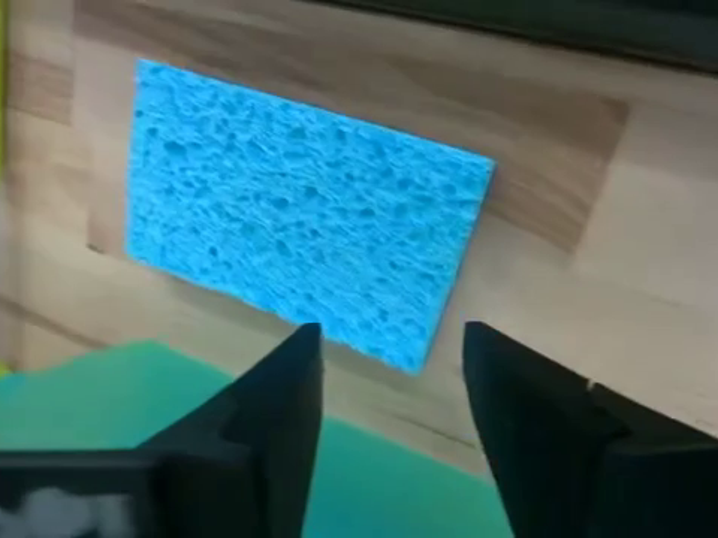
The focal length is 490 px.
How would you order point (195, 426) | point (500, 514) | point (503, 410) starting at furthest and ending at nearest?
1. point (500, 514)
2. point (503, 410)
3. point (195, 426)

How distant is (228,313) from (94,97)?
0.282 ft

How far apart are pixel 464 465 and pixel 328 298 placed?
0.070 meters

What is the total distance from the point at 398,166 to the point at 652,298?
73 millimetres

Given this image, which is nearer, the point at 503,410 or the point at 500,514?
the point at 503,410

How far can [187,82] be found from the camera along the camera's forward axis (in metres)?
0.134

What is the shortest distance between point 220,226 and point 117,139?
0.057 metres

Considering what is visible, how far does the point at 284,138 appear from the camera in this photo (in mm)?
129

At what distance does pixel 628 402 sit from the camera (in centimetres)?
7.1

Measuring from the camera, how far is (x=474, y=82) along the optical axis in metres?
0.125

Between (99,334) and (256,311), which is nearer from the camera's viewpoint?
(256,311)

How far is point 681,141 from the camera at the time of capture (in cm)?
11.3

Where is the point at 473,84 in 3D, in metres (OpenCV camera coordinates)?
(0.029, -0.047, 0.125)

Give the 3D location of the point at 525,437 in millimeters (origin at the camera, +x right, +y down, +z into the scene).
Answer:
(27, 27, 79)

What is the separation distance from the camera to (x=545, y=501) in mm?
74

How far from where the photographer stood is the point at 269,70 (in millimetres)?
142

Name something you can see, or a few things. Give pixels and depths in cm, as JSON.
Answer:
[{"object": "blue sponge", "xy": [304, 209], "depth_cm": 13.3}]

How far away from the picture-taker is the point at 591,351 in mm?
132
